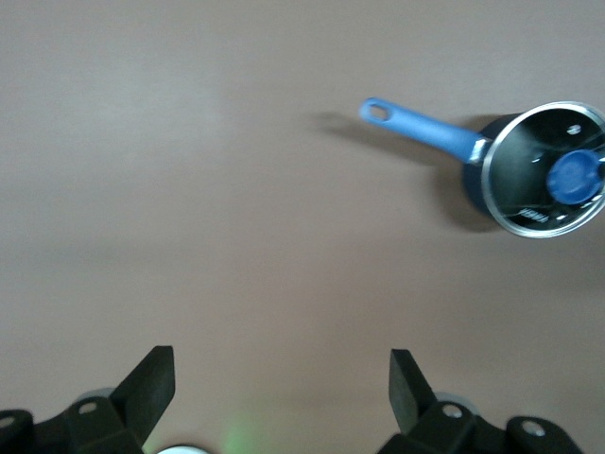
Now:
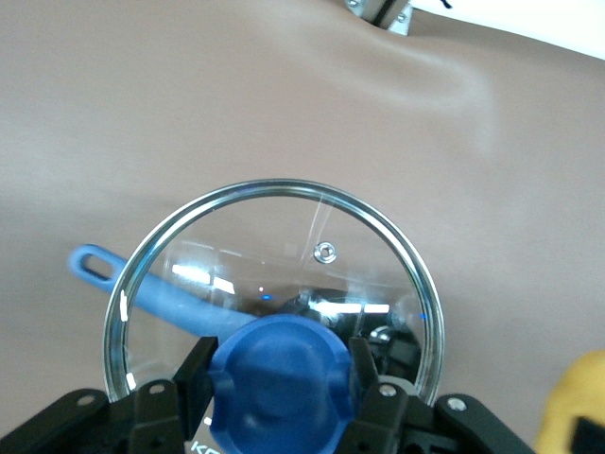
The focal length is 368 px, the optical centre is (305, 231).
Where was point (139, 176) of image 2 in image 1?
[359, 53]
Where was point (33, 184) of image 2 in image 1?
[288, 76]
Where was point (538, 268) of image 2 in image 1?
out of view
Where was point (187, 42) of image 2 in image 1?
out of view
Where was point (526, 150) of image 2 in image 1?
out of view
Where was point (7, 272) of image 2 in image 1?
[285, 143]
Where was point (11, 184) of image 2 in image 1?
[275, 80]
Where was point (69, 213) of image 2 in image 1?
[316, 92]
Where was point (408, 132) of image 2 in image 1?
out of view
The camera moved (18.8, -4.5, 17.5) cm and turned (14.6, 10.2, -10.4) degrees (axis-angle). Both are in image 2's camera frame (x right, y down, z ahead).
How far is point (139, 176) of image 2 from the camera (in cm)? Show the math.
Same point in image 1: (359, 53)
Lens distortion: small
Corrected for the turn = (359, 53) rotated by (-14.6, -10.2, 10.4) degrees = (312, 165)
Disparity in x = 312 - 139 = 173 px
Pixels from centre = 312 - 305 = 7 px
Depth = (focal length × move right - pixels from centre × move ahead) / disparity = (368 × 18.8 - 7 × 17.5) / 173 = (6918.4 - 122.5) / 173 = 6795.9 / 173 = 39.3 cm
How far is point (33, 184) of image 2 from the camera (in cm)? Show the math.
Same point in image 1: (288, 76)
Lens distortion: small
Corrected for the turn = (288, 76) rotated by (-14.6, -10.2, 10.4) degrees = (244, 169)
Disparity in x = 244 - 33 = 211 px
Pixels from centre = 244 - 305 = -61 px
Depth = (focal length × move right - pixels from centre × move ahead) / disparity = (368 × 18.8 - (-61) × 17.5) / 211 = (6918.4 - (-1067.5)) / 211 = 7985.9 / 211 = 37.8 cm
